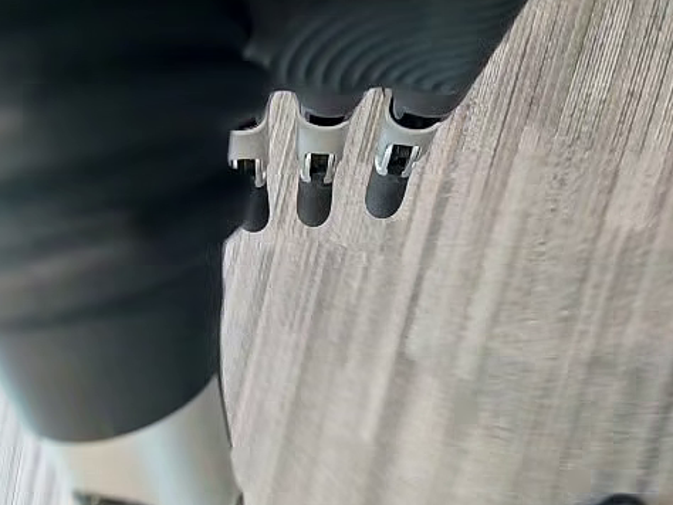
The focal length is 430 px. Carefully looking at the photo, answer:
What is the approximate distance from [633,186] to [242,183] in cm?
54.0

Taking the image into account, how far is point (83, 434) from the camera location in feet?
0.186

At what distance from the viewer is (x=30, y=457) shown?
2.807 feet

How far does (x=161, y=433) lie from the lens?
61 mm

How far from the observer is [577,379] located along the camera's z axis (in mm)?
505

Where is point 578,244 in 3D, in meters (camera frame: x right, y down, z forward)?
(0.263, -0.008, 0.510)

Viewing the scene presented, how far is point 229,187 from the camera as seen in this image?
0.202ft

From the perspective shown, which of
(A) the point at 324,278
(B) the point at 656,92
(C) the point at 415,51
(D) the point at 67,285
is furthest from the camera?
(A) the point at 324,278

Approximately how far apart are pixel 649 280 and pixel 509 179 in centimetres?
17.4

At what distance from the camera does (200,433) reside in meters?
0.065

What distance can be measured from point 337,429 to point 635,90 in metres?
0.530

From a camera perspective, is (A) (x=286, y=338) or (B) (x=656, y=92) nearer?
(B) (x=656, y=92)

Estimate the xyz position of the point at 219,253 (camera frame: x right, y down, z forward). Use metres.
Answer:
(-0.018, 0.000, 0.064)

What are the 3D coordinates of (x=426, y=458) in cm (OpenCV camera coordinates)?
(11.2, 26.0, 55.3)

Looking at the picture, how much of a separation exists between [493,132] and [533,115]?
43 mm

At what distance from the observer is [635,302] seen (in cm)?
49.2

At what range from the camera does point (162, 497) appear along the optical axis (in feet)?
0.212

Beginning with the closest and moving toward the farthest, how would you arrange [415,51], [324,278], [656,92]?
[415,51], [656,92], [324,278]

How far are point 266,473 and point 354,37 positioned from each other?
68.0 centimetres

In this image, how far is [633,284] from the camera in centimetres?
49.2

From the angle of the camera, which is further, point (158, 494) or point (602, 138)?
point (602, 138)

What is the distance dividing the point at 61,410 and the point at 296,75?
0.066 meters

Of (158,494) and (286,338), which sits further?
(286,338)
